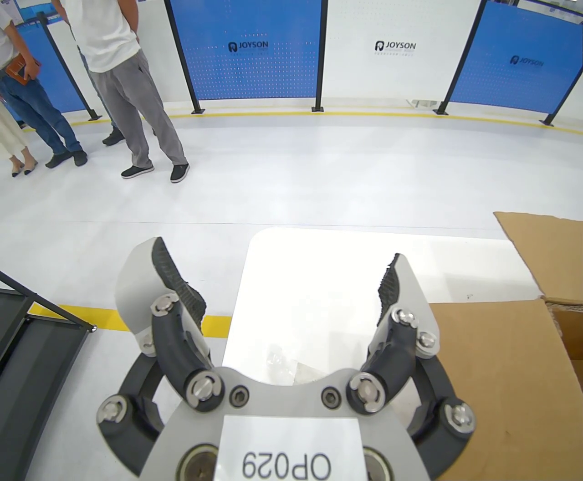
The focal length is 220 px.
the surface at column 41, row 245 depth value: 1350 mm
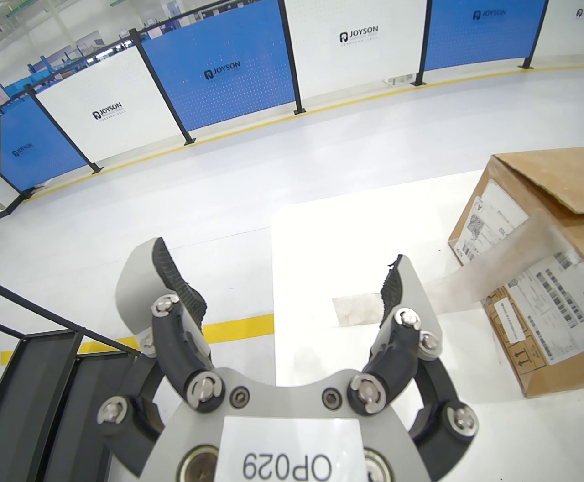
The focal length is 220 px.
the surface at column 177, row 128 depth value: 2617 mm
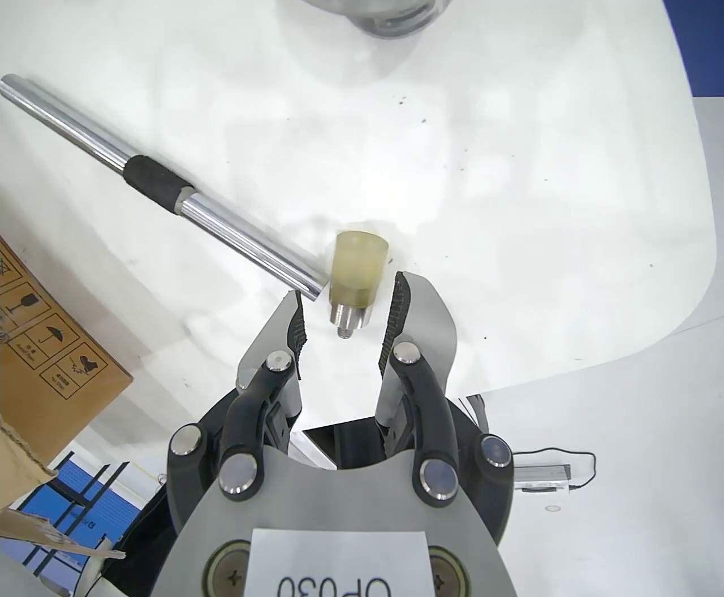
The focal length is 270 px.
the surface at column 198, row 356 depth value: 236 mm
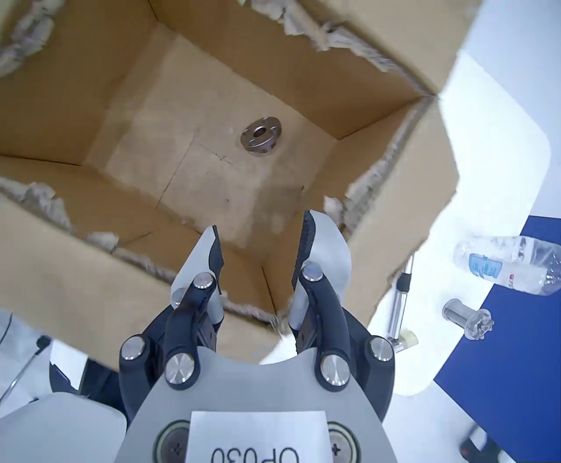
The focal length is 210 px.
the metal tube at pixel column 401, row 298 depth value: 369 mm
